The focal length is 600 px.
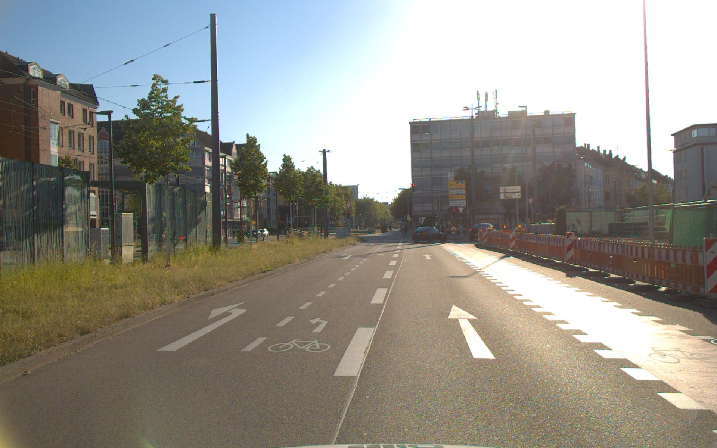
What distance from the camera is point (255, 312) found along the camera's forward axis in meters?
11.0

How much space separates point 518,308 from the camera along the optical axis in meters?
11.4

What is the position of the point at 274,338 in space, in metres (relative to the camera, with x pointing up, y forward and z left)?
(-1.56, 8.36, 1.25)

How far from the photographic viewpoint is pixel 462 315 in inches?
414

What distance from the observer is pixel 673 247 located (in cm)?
1390

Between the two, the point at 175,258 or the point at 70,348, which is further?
the point at 175,258

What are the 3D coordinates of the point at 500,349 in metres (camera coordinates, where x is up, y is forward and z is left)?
(-1.56, 7.63, -1.73)

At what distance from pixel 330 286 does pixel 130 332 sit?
24.0 feet

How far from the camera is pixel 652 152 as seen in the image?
22.5m

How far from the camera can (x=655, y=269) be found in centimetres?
1489

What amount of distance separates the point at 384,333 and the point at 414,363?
1944 mm

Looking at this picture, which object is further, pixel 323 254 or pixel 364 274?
pixel 323 254

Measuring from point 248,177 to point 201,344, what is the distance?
2115cm

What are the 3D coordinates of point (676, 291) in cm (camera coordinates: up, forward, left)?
(-161, 1425, -738)

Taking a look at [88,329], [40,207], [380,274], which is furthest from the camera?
[380,274]

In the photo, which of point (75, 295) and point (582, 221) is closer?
point (75, 295)

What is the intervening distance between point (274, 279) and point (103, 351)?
9.88 m

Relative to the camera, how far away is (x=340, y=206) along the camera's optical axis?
225 ft

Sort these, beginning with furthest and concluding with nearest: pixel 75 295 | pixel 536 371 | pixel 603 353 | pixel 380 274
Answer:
pixel 380 274 > pixel 75 295 > pixel 603 353 > pixel 536 371

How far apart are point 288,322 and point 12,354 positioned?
4080 mm

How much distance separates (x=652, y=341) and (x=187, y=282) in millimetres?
10213

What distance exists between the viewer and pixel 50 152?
64.2 meters

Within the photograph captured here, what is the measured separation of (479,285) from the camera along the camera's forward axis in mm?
15811
